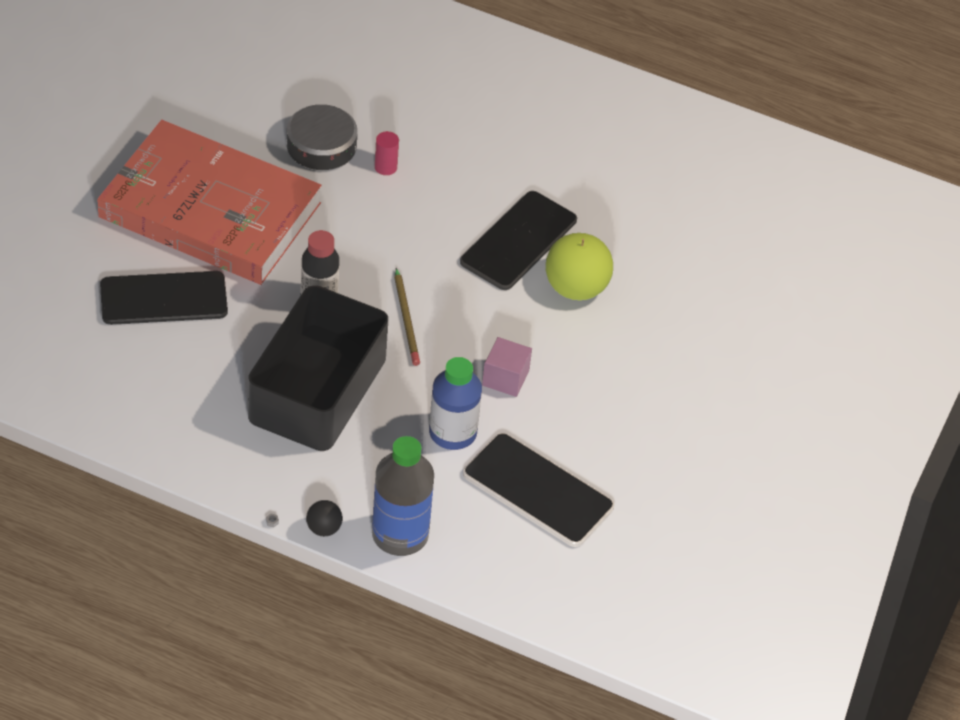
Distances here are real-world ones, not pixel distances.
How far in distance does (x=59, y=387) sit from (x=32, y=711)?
64.2cm

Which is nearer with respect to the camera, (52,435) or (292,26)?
(52,435)

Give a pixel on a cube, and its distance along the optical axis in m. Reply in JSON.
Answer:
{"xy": [507, 366], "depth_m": 3.261}

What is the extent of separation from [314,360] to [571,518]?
0.36 m

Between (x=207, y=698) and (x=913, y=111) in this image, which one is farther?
(x=913, y=111)

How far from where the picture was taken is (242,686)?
12.377 feet

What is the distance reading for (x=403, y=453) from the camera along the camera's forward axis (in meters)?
3.04

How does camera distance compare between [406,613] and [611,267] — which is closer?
[611,267]

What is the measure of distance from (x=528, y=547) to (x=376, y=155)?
0.58 meters

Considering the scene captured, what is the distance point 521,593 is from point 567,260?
430 millimetres

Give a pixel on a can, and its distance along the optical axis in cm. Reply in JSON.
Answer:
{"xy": [321, 137], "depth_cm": 347.8}

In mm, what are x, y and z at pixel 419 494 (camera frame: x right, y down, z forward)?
(-64, 142, 3059)

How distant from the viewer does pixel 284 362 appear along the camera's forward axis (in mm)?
3294

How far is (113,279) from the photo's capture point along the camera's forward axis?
334.9 cm

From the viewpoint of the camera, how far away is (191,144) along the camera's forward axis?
3461 millimetres

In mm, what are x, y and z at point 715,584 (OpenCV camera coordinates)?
(254, 243, 3140)

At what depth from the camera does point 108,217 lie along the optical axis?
3.41 meters

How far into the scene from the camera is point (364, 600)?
387.2 cm

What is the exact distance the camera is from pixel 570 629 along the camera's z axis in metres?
3.09
